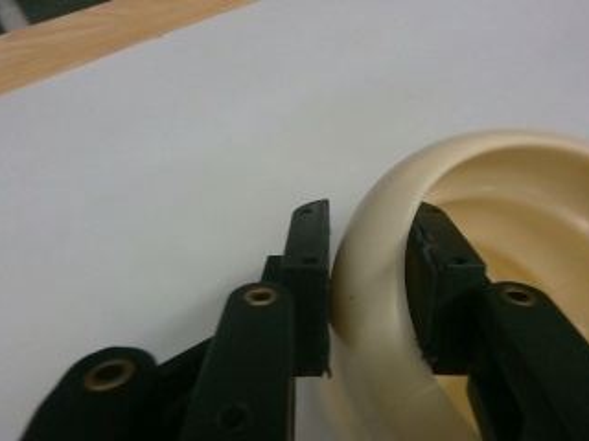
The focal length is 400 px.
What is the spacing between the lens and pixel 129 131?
0.794 ft

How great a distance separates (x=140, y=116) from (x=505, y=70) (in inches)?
9.91

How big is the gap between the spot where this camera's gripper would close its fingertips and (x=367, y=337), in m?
0.03

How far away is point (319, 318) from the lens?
0.08 meters

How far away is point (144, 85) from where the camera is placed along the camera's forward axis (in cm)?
26.3

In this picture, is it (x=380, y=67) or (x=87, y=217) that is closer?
(x=87, y=217)

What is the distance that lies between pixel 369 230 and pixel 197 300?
0.12 metres

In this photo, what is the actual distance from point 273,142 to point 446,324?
180 millimetres

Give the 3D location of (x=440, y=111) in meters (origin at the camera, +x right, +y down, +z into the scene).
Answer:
(0.096, -0.072, 0.254)

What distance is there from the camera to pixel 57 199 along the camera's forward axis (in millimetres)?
216

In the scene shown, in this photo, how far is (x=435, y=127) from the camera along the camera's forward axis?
24.6 centimetres

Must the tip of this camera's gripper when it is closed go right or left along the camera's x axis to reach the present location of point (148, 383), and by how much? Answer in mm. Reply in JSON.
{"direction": "left", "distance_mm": 41}

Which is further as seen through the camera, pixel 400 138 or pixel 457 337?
pixel 400 138

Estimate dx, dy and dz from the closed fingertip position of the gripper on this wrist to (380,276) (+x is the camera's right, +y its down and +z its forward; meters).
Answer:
(0.000, 0.005, -0.025)

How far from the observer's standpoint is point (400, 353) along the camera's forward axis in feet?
0.26

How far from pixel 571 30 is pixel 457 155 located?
299 mm

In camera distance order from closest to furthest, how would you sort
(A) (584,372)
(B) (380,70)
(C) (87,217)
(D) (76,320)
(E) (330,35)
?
1. (A) (584,372)
2. (D) (76,320)
3. (C) (87,217)
4. (B) (380,70)
5. (E) (330,35)

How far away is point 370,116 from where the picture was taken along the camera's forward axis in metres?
0.25

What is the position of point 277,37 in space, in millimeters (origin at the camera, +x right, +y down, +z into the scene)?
(-12, -133, 293)

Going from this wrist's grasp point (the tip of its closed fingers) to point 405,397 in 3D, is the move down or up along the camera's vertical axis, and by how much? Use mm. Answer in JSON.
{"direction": "down", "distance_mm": 27}

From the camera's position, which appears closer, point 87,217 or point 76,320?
point 76,320

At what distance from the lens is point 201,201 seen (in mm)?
216

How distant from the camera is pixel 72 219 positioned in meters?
0.21

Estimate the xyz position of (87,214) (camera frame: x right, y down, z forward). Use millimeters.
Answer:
(-104, -3, 211)

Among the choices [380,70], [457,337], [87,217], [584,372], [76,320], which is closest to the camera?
[584,372]

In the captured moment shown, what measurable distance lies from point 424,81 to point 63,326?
25.3 cm
